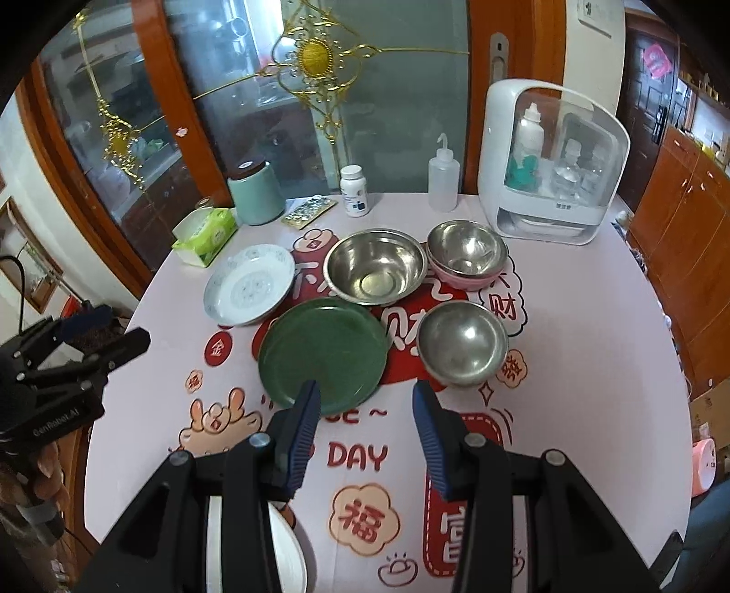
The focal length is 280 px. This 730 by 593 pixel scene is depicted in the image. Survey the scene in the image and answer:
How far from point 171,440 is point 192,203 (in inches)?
64.51

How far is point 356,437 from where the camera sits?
1.026 feet

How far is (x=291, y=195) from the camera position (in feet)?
2.157

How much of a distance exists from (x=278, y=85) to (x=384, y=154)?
0.287 m

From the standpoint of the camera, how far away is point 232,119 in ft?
1.545

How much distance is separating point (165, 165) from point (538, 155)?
1772mm

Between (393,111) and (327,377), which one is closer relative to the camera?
(327,377)

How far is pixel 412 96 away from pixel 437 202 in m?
0.235

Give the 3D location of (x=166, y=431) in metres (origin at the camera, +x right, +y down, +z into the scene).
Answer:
(-0.316, 0.185, 0.328)

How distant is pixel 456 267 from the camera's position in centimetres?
40.6

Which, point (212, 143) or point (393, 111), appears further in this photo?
point (212, 143)

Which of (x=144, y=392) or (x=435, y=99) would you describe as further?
(x=435, y=99)

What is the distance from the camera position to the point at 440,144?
0.518m

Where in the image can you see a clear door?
(552, 158)

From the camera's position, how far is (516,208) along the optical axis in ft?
1.296

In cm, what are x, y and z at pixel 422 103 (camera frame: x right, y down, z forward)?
(11.4, -42.8, 44.0)

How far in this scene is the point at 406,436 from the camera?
1.007 feet

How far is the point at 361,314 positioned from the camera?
0.387 m
